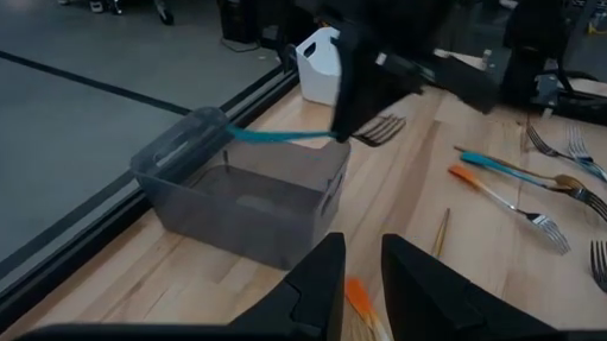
(1) Does point [586, 77] or point [158, 269] sit farther from the camera?
Solution: Point [586, 77].
(2) How far is it from point [158, 269] over to point [1, 118]? [inches] Roughly is fine. Say it as you would aloud.
Solution: Ninety-three inches.
(3) Could you estimate how far point [556, 151] is from the camera? [inches] Roughly is fine. Say it as you would aloud.
Solution: Twenty-one inches.
(4) Point [29, 213] is how far from the camera? [inches] Roughly is fine. Say it as you would aloud.
Solution: Sixty-four inches.
(5) point [1, 118] vs point [542, 258], which is further away
Solution: Point [1, 118].
(6) distance from camera to point [45, 151]? [inches] Roughly is fine. Say it as you would aloud.
Solution: Seventy-seven inches.
